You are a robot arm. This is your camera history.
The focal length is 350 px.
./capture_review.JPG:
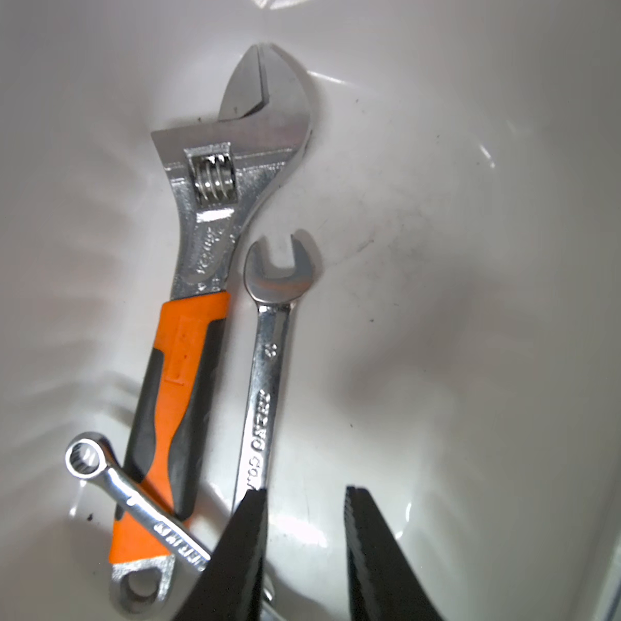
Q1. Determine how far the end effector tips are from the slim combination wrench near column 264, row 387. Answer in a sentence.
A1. The slim combination wrench near column 264, row 387 is located 4.6 cm from the end effector's fingertips.

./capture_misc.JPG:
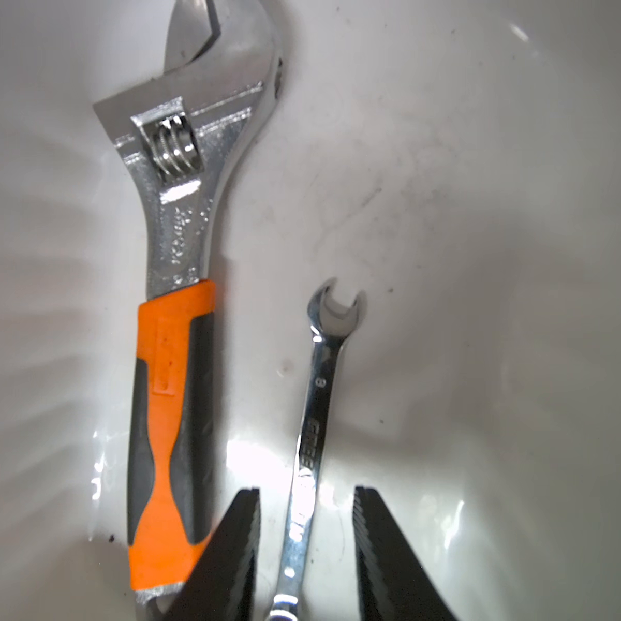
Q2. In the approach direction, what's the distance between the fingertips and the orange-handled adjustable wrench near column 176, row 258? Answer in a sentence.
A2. The gripper's remaining advance to be level with the orange-handled adjustable wrench near column 176, row 258 is 3.8 cm.

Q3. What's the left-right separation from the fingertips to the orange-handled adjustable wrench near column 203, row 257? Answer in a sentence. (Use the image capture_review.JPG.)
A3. Relative to the jaws, the side-to-side position of the orange-handled adjustable wrench near column 203, row 257 is 3.6 cm left.

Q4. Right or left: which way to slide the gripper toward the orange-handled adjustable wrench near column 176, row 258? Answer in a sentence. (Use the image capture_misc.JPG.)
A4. The orange-handled adjustable wrench near column 176, row 258 lies to the gripper's left.

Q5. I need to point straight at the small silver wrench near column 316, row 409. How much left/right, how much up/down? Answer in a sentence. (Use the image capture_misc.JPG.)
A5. The gripper is lined up with the small silver wrench near column 316, row 409 once it moves 0.4 cm right and 0.9 cm up.

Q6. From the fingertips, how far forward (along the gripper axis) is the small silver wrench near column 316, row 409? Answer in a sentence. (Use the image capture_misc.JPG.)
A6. Measured along the approach axis, the fingertips are short of the small silver wrench near column 316, row 409 by 2.6 cm.

